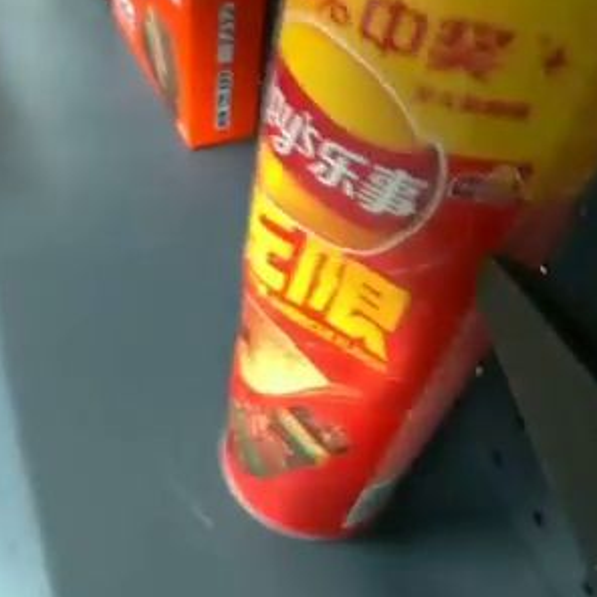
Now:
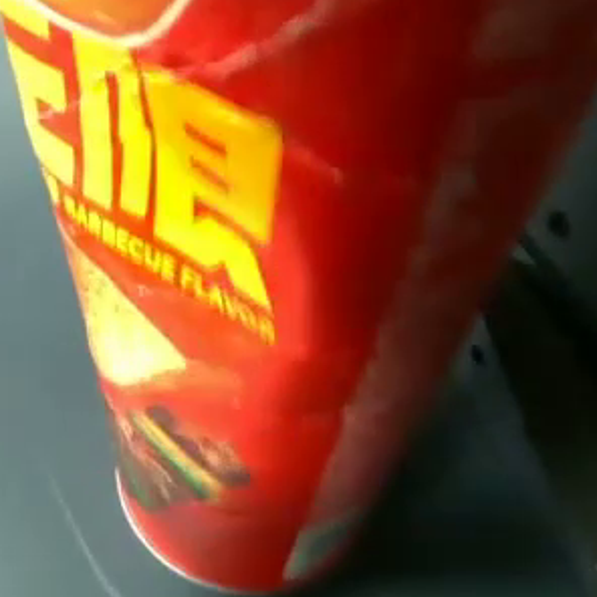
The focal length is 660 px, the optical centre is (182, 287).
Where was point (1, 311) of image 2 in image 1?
[90, 330]
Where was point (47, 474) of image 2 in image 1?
[140, 443]
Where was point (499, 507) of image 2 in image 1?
[445, 454]
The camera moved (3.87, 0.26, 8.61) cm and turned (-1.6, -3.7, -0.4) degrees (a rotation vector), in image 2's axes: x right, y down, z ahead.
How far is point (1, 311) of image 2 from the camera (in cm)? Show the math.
Match in image 1: (90, 330)
Lens distortion: small
Corrected for the turn = (90, 330) rotated by (1.6, 3.7, 0.4) degrees = (133, 311)
Parallax in x = 133 - 1 = 132 px
Pixels from centre = 133 - 182 = -49 px
Depth = (focal length × move right - pixels from centre × move ahead) / parallax = (660 × 3.87 - (-49) × 8.61) / 132 = (2554.2 - (-421.89)) / 132 = 2976.09 / 132 = 22.5 cm
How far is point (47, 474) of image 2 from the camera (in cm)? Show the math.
Match in image 1: (140, 443)
Lens distortion: small
Corrected for the turn = (140, 443) rotated by (1.6, 3.7, 0.4) degrees = (182, 423)
Parallax in x = 182 - 47 = 135 px
Pixels from centre = 182 - 182 = 0 px
Depth = (focal length × move right - pixels from centre × move ahead) / parallax = (660 × 3.87 - 0 × 8.61) / 135 = (2554.2 - 0) / 135 = 2554.2 / 135 = 18.9 cm
